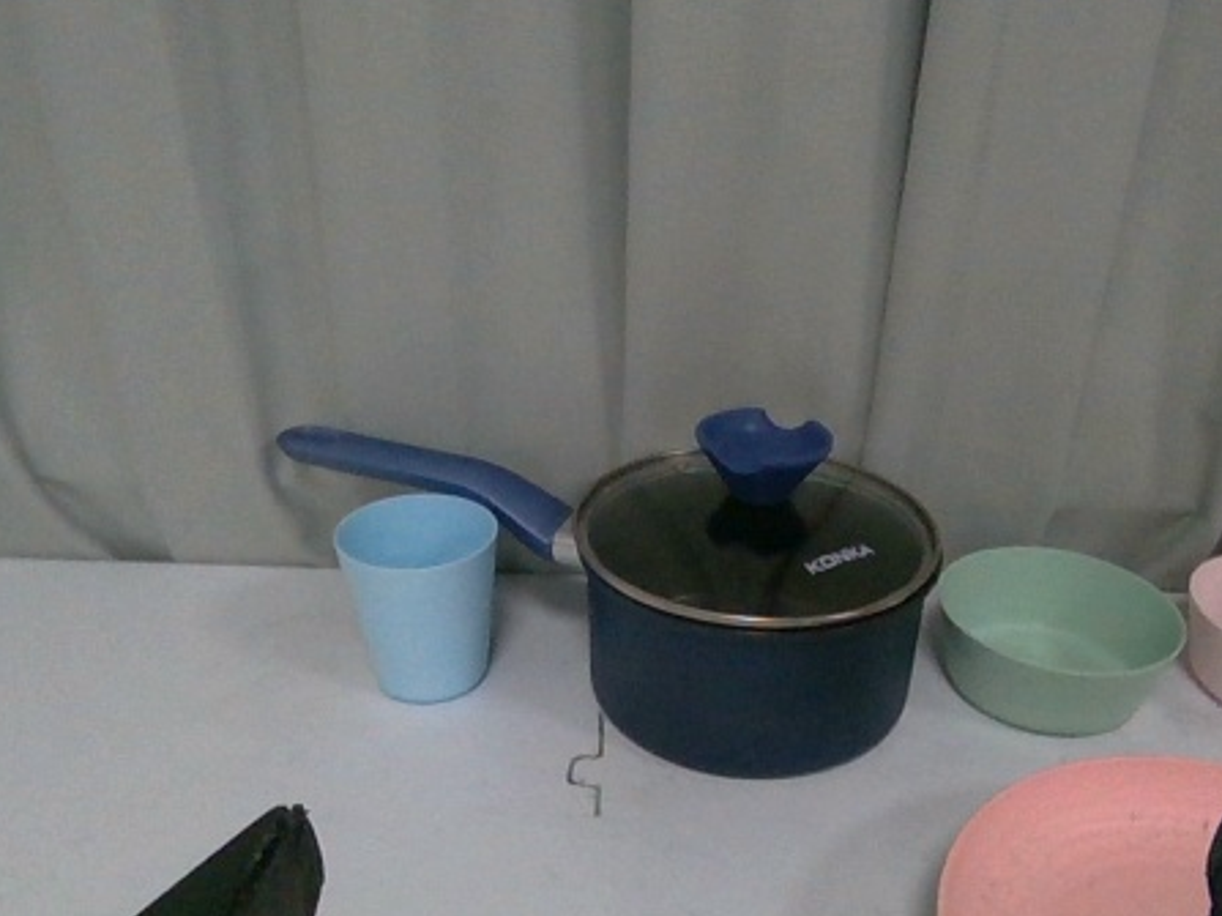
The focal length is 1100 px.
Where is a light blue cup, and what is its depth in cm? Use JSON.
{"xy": [419, 542], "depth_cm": 55.7}
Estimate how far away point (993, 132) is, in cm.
48.1
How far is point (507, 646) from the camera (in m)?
0.592
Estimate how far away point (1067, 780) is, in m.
0.451
